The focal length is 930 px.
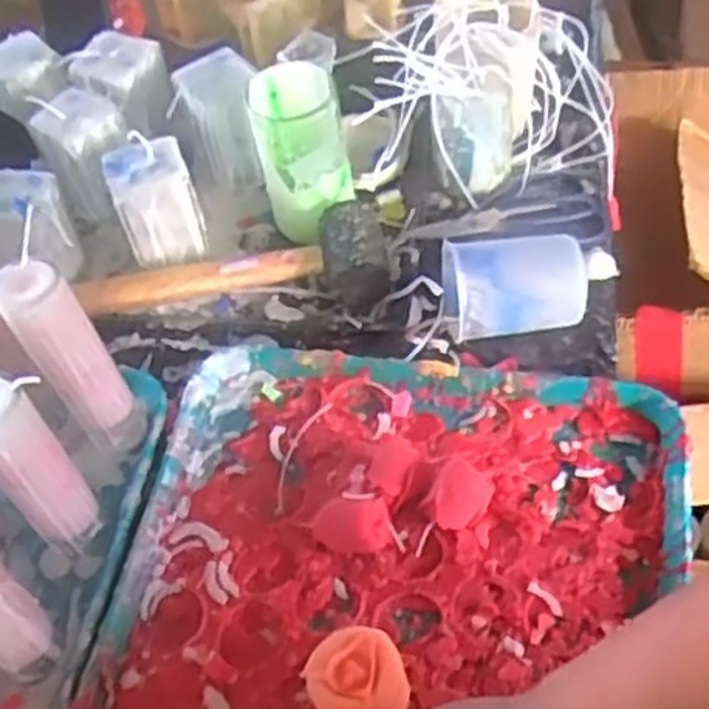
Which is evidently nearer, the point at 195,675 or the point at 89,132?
the point at 195,675

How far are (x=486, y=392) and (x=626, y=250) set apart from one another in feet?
2.449

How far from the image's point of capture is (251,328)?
2.343 ft

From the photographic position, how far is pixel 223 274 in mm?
716

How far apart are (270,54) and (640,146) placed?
1.770 ft

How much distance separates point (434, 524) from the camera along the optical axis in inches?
23.11

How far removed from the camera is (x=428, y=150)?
829 mm

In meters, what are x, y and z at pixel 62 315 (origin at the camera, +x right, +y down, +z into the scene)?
(-0.171, -0.023, 0.558)

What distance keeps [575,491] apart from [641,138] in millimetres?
720

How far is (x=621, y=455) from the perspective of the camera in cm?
62.6

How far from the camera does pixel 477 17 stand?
2.428 ft

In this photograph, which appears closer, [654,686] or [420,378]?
[654,686]

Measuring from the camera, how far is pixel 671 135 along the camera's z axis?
1.174 metres

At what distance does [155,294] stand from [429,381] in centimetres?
22.1

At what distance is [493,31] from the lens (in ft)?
2.404

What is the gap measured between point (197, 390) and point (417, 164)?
1.045 ft

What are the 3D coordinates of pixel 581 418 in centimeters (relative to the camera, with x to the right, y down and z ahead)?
(15.8, 4.5, 64.4)

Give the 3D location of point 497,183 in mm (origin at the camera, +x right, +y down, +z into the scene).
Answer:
(119, -142, 778)

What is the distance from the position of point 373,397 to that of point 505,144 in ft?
0.802

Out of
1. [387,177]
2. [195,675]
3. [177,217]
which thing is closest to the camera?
[195,675]

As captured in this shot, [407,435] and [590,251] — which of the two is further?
[590,251]

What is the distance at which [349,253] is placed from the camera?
27.18 inches

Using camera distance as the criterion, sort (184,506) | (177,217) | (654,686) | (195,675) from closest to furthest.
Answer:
(654,686) < (195,675) < (184,506) < (177,217)
